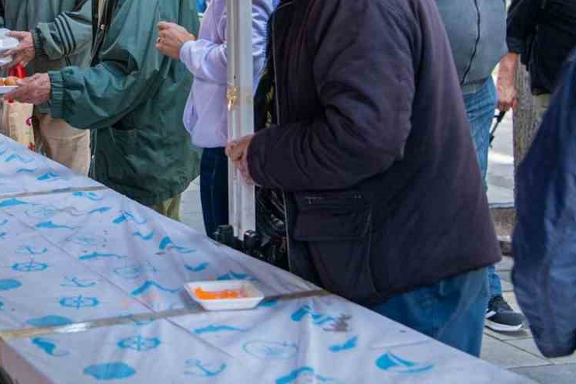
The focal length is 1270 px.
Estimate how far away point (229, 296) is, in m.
2.60
